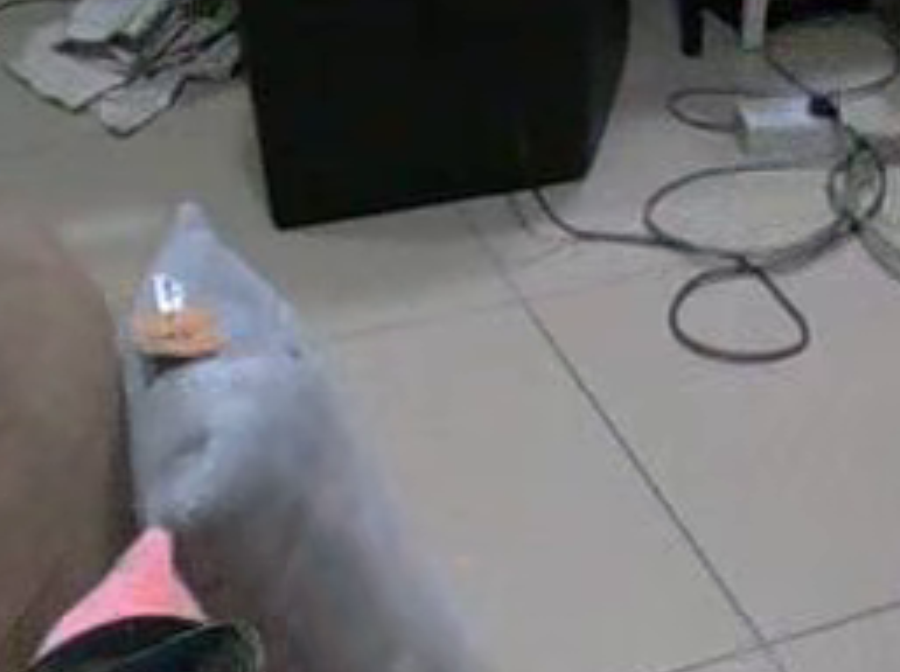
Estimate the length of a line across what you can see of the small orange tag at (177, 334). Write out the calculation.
Real size ~ 4.8 cm
Opposite edges: (134, 334), (222, 334)
Size in the image = 222 - 134 = 88 px
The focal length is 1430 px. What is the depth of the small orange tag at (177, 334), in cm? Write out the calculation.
Distance from the camera = focal length * real size / size in the image = 1430 * 4.8 / 88 = 78.0 cm
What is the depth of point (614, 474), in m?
1.268
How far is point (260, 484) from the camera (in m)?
0.738
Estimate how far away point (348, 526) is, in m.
0.824
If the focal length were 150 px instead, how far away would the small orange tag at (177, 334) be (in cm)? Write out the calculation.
Distance from the camera = focal length * real size / size in the image = 150 * 4.8 / 88 = 8.2 cm
